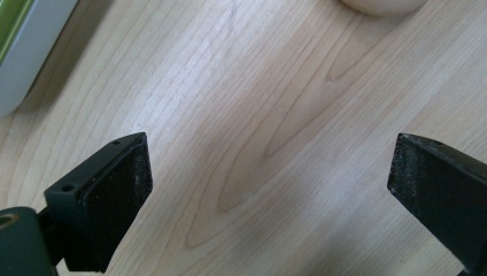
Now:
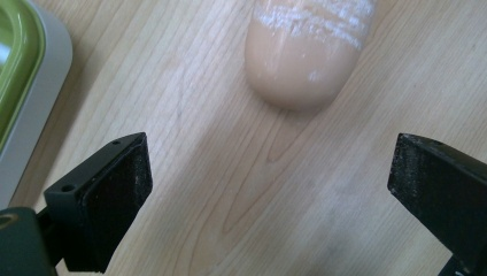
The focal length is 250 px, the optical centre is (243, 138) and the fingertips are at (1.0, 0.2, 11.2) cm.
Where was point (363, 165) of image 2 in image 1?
[435, 97]
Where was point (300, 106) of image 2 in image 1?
[379, 12]
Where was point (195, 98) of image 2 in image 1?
out of view
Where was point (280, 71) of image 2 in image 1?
out of view
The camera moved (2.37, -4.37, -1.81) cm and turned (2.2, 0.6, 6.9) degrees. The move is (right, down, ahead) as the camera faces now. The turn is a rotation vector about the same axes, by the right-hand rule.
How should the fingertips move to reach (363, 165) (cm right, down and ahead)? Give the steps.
Same point in image 1: (435, 97)
Lens distortion: small
Without the rotation = (435, 97) rotated by (-2.2, -0.6, -6.9) degrees = (424, 85)
Parallax in y = 85 − 165 = -80 px
Pixels from centre = 85 − 138 = -53 px
Depth = (focal length × move down − pixels from centre × move ahead) / parallax = (250 × (-4.37) − (-53) × (-1.81)) / (-80) = (-1092.5 − 95.93) / (-80) = -1188.43 / (-80) = 14.9 cm
Right of the camera = (x − centre x) × depth / focal length = (363 − 243) × 14.9 / 250 = 7.2 cm
Down from the camera = (y − centre y) × depth / focal length = (165 − 138) × 14.9 / 250 = 1.6 cm
From the fingertips = (right, down, depth) − fingertips = (7.2, 1.6, 14.9) − (1.0, 0.2, 11.2) = (6.2, 1.4, 3.7) cm
Between the fingers? no
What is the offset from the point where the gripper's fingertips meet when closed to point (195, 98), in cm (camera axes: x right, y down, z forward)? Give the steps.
Same point in image 1: out of view, so can't triangulate
Depth by eye ≈ 14.3 cm
Right of the camera = (x − centre x) × depth / focal length = (195 − 243) × 14.3 / 250 = -2.7 cm
Down from the camera = (y − centre y) × depth / focal length = (98 − 138) × 14.3 / 250 = -2.3 cm
From the fingertips = (right, down, depth) − fingertips = (-2.7, -2.3, 14.3) − (1.0, 0.2, 11.2) = (-3.7, -2.5, 3.1) cm
Between the fingers? no
